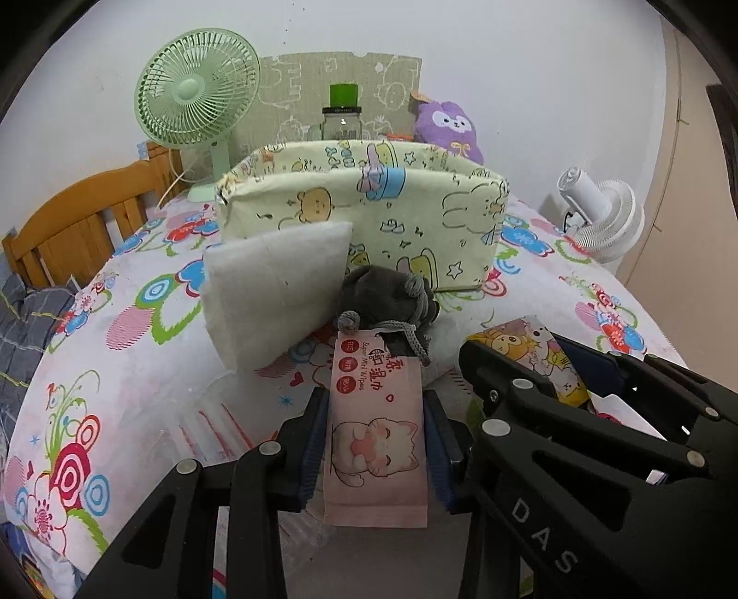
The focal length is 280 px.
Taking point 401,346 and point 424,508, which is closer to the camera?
point 424,508

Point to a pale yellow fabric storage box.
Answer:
(369, 217)

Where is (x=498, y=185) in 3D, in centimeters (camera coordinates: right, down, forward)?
(8.6, -9.3, 16.4)

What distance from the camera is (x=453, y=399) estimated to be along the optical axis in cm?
15.4

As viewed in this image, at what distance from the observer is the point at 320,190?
147 millimetres

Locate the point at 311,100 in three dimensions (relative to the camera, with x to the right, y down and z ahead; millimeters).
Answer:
(-133, -483, 468)

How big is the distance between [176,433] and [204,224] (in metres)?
0.315

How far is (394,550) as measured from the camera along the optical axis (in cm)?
9.4

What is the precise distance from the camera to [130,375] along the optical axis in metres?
0.148

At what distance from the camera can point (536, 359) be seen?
114 mm

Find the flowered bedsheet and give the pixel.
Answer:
(116, 369)

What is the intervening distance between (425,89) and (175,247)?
0.610 metres

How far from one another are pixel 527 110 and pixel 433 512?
2.861 ft

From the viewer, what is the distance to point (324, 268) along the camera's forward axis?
0.150 metres

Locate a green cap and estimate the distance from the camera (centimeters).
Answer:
[344,95], 37.9 centimeters

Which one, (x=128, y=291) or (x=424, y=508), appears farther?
(x=128, y=291)

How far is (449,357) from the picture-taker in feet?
0.536

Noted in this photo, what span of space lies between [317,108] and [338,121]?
15.3 centimetres

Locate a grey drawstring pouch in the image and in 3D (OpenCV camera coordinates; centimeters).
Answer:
(388, 300), at (0.8, -1.1, 14.8)

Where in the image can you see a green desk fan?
[196, 97]

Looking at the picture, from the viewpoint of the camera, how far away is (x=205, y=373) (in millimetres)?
158

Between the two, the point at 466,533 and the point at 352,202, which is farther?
the point at 352,202
